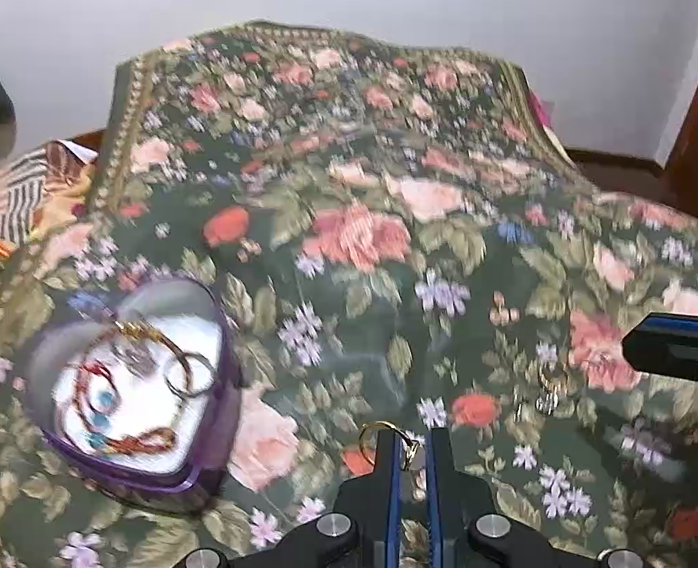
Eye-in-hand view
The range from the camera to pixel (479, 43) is 53 in.
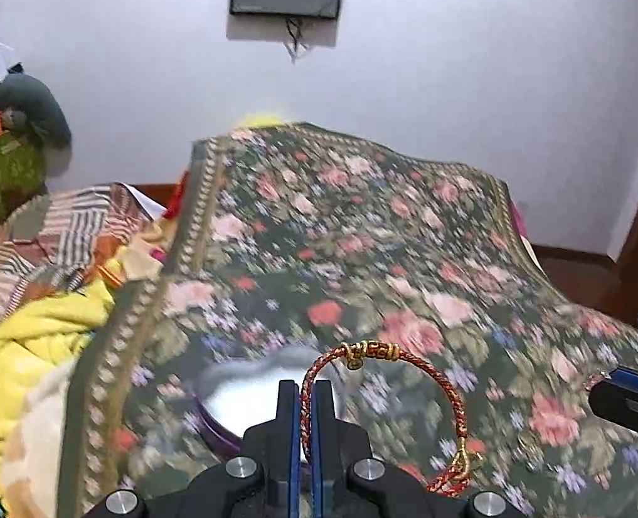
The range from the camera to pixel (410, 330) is 13 in.
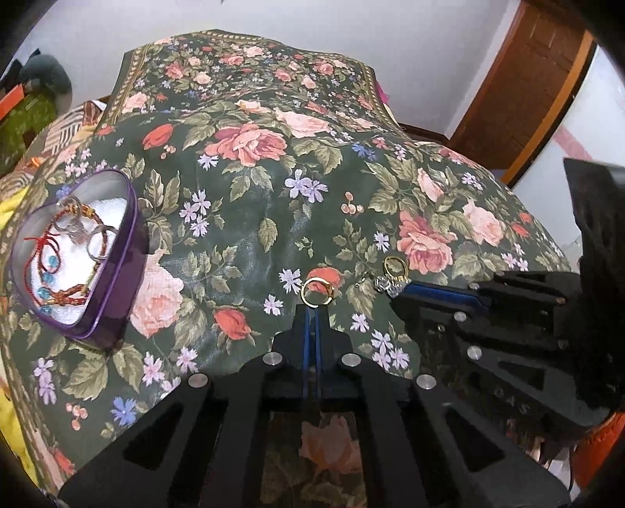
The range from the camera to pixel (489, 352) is 3 in.
